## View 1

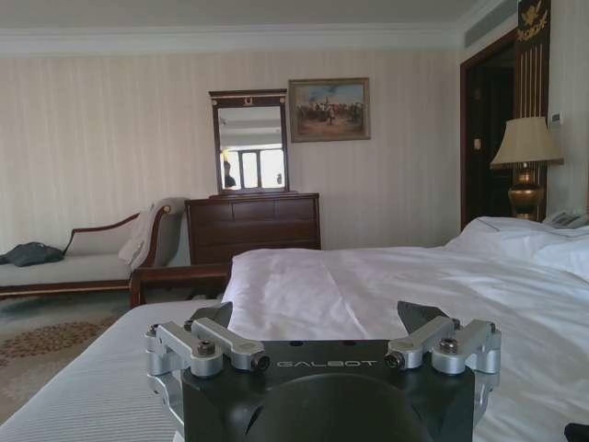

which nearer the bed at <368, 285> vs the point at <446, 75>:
The bed at <368, 285>.
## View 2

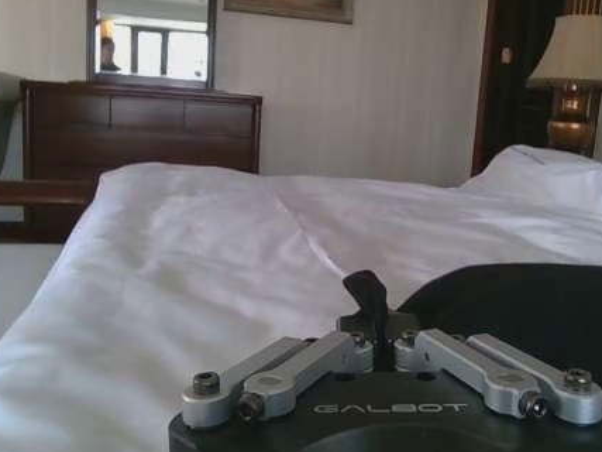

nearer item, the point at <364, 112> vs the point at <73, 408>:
The point at <73, 408>.
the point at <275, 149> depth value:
3.53 m.
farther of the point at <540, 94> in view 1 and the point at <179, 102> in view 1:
The point at <179, 102> in view 1.
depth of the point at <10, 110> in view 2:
2.88 m.
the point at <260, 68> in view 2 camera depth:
3.41 m.
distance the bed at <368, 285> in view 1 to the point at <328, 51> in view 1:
3.11 m.
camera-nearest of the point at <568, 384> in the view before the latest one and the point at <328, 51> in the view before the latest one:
The point at <568, 384> in the view before the latest one.
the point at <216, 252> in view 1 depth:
3.18 m.
